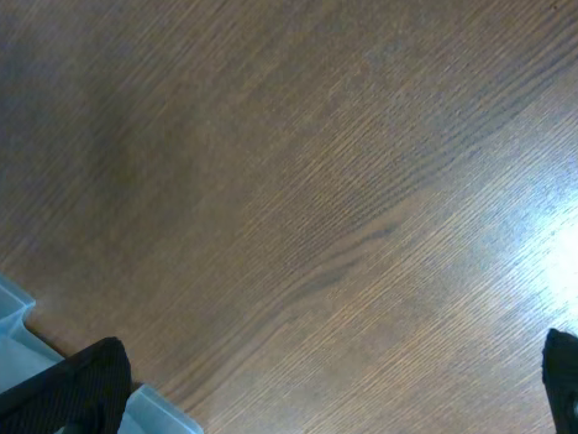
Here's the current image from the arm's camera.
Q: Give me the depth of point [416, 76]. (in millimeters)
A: Roughly 255 millimeters.
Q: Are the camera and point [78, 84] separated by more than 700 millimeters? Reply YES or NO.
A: NO
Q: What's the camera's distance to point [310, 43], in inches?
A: It's 10.3 inches away.
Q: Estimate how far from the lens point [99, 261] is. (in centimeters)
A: Roughly 30.7 centimeters from the viewpoint.
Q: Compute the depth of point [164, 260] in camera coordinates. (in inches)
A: It's 11.8 inches away.
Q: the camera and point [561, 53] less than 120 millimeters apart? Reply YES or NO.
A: NO
